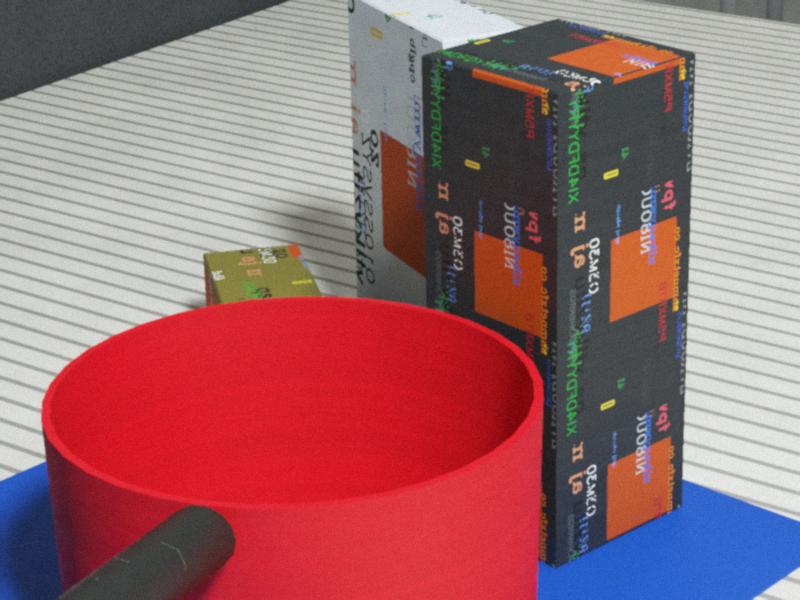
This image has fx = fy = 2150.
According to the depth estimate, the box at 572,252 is 760 mm from the camera.
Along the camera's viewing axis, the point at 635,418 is 810 mm out.
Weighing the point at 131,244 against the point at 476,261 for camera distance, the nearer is the point at 476,261.
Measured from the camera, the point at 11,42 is 1390 mm away.
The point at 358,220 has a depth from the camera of 983 mm.
